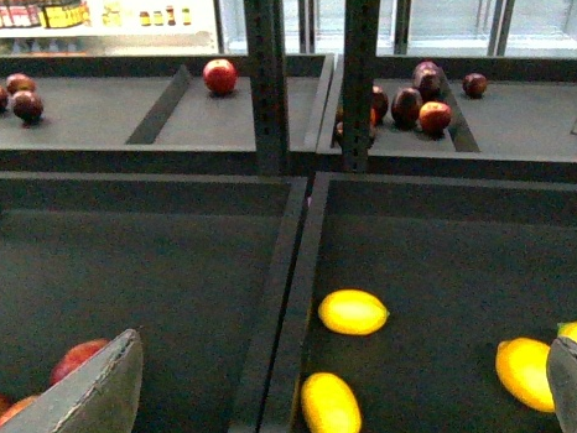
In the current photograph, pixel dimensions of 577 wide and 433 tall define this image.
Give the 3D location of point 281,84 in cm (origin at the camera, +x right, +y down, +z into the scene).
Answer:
(-1.1, -21.6, 82.4)

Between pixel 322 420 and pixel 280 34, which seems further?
pixel 280 34

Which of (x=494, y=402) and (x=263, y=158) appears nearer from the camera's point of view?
(x=494, y=402)

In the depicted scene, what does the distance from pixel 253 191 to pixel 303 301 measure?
31.2cm

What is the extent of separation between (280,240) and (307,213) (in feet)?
0.301

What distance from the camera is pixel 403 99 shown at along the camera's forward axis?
1.213 meters

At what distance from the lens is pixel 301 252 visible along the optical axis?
694 mm

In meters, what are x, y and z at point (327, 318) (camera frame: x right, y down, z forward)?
(0.050, 0.131, 0.626)

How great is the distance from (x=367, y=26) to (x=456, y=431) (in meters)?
0.577

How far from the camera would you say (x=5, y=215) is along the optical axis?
922mm

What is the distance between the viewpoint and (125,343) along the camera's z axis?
9.1 centimetres

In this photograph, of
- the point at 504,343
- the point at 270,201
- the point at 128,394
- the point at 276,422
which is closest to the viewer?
the point at 128,394

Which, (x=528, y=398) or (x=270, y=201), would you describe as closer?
(x=528, y=398)

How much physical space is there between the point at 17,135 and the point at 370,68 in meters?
0.912

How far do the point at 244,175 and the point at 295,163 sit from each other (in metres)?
0.102

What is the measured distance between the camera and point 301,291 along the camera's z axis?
62.1cm

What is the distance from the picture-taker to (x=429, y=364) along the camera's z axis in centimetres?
58.7

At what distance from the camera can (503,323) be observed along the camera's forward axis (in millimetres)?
642

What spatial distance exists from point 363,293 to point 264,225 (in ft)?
0.877

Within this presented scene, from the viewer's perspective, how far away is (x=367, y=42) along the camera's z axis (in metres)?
0.770

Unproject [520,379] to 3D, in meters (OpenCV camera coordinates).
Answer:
(0.254, 0.179, 0.522)

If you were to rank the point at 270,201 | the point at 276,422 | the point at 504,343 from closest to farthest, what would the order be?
1. the point at 276,422
2. the point at 504,343
3. the point at 270,201

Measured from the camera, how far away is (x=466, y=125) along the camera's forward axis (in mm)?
1163
